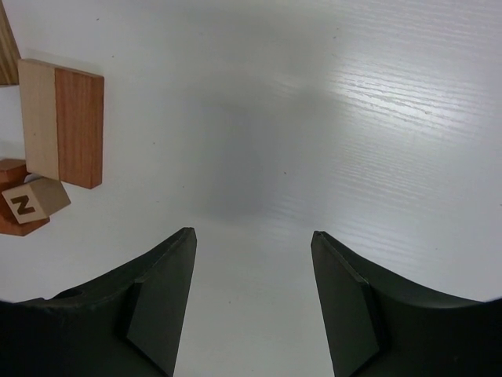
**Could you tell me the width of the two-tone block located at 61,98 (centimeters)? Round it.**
6

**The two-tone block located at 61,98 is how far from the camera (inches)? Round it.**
9

